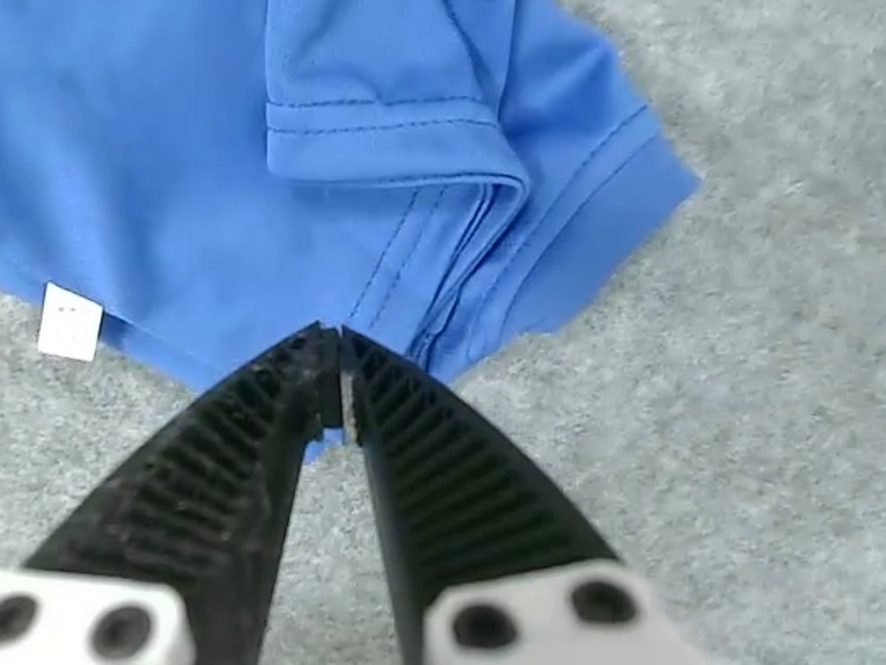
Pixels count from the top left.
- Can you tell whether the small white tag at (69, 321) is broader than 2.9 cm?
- no
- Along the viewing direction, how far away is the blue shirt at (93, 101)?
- 19 cm
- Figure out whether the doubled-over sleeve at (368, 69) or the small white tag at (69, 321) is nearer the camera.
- the doubled-over sleeve
